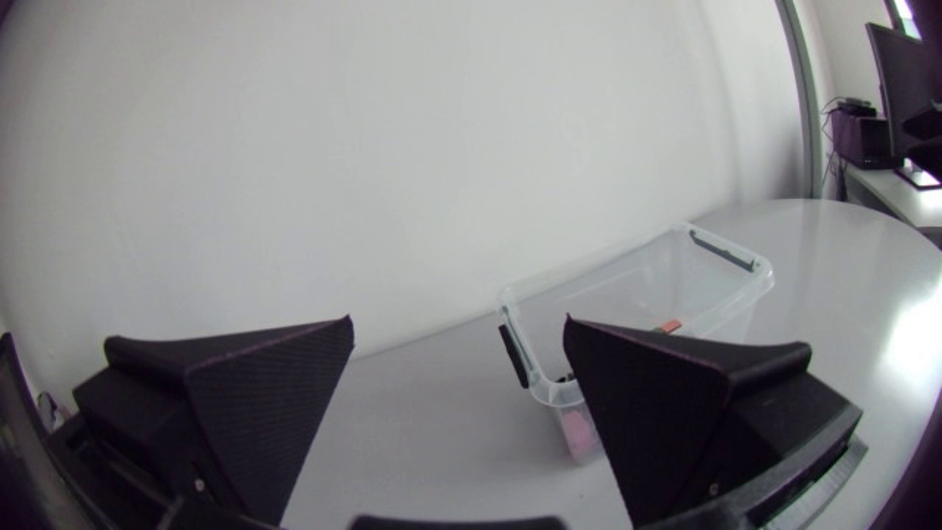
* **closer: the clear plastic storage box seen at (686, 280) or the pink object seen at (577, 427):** The pink object
